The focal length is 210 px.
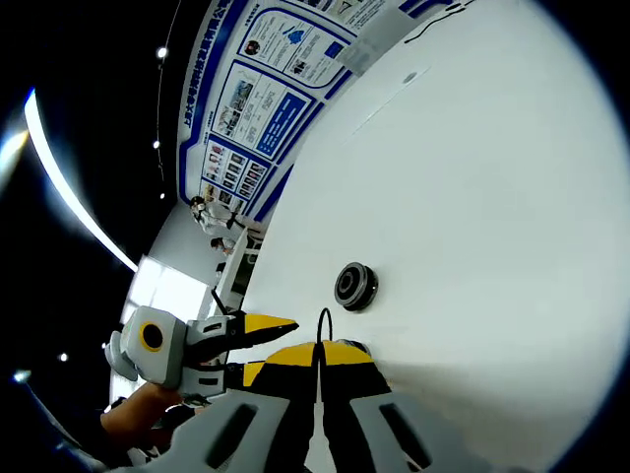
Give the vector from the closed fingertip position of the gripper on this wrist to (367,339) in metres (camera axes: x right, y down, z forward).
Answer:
(0.037, 0.018, 0.033)

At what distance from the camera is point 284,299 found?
0.350 metres

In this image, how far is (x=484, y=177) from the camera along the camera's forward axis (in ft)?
0.379

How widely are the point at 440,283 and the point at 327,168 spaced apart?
41.4 centimetres

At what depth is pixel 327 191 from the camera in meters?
0.402

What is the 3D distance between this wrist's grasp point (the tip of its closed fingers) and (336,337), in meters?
0.076

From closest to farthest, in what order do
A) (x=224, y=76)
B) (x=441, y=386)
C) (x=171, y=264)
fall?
(x=441, y=386)
(x=224, y=76)
(x=171, y=264)

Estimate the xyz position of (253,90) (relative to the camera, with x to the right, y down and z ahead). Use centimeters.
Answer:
(-74.0, -173.7, 179.8)

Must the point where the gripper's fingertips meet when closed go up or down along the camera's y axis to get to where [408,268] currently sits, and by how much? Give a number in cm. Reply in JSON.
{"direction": "up", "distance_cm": 4.2}

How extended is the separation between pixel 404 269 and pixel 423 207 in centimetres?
5.9

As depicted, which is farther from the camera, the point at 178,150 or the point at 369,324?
the point at 178,150

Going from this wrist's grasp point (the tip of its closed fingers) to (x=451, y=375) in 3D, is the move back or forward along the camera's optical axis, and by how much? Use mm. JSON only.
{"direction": "back", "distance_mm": 41}

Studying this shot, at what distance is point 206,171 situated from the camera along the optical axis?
3.069 m

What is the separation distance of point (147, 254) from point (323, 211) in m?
4.684

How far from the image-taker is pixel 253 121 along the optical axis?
2197 millimetres

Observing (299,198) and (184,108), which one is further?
(184,108)

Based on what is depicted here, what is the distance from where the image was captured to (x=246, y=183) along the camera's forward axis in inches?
127.10

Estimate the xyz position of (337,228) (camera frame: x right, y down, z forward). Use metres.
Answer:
(0.026, -0.023, 0.298)

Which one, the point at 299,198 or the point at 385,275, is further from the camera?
the point at 299,198

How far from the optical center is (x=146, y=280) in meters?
3.050

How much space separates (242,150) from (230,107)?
70.6cm

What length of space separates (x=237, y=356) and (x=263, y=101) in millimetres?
2469

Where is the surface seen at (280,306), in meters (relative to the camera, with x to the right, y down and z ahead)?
(-0.069, 0.111, 0.353)

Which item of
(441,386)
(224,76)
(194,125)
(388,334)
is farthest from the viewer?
(194,125)

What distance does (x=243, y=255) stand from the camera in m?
2.072

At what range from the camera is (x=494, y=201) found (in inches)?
4.09

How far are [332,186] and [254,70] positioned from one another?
7.281 ft
